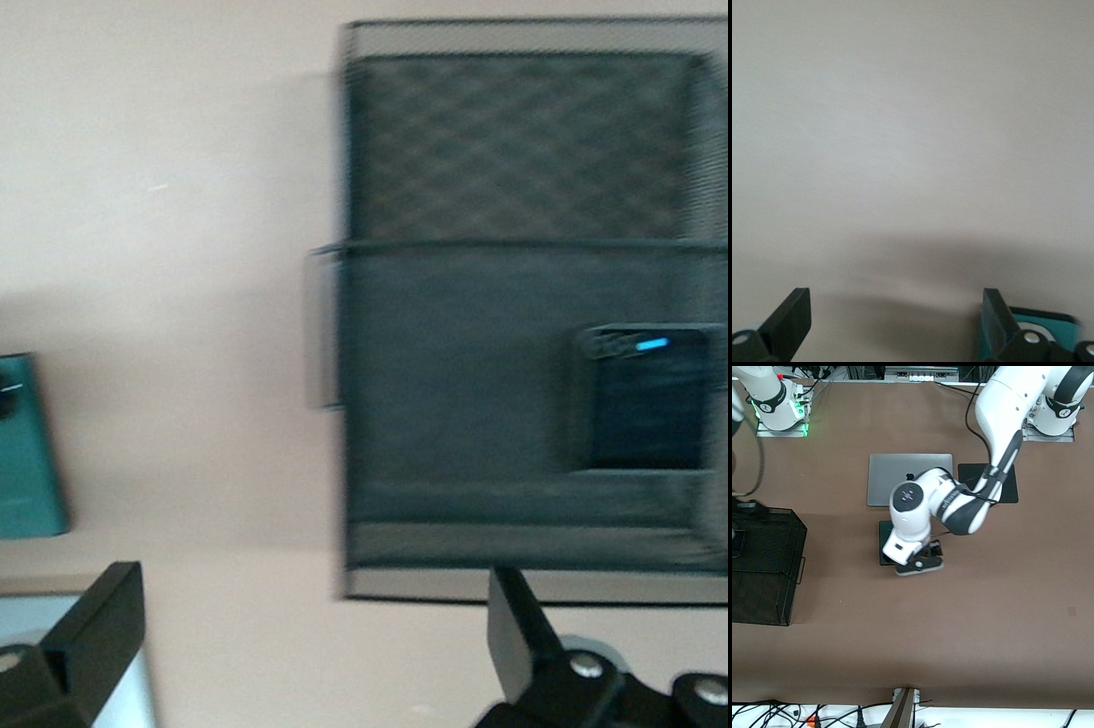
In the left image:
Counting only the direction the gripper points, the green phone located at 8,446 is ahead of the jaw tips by 31 centimeters.
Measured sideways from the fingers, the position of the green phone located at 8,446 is 27 centimeters to the left.
